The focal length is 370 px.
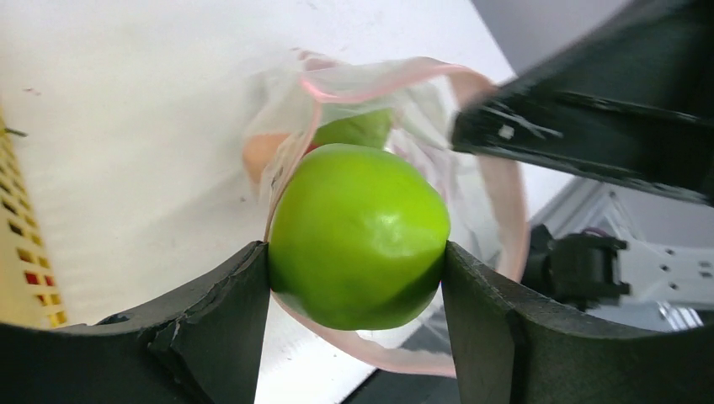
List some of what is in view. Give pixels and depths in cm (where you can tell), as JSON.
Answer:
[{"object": "zip-top bag", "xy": [497, 194]}, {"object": "pink zipper", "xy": [329, 98]}, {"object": "green apple", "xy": [358, 228], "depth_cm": 12.3}]

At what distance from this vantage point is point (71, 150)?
12.91 inches

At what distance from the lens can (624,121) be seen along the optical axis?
0.398 feet

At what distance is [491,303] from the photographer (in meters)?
0.09

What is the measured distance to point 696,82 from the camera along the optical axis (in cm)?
11.4

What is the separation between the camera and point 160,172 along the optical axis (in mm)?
355

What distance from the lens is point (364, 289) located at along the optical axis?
0.410ft

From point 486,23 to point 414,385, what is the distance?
23.85 inches

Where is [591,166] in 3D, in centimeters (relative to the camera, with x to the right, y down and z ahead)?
(8.0, -1.4, 12.7)

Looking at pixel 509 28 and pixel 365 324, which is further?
pixel 509 28

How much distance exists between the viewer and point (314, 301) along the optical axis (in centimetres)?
12.8

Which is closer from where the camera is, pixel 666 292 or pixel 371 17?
pixel 666 292

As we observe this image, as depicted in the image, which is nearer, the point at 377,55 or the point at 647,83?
the point at 647,83

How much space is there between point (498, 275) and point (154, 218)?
0.34 m

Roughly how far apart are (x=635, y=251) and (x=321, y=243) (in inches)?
15.27

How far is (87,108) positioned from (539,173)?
605 millimetres

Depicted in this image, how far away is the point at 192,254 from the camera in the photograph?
351mm

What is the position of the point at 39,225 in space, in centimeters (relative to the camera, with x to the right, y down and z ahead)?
(-27.3, 1.7, 30.5)
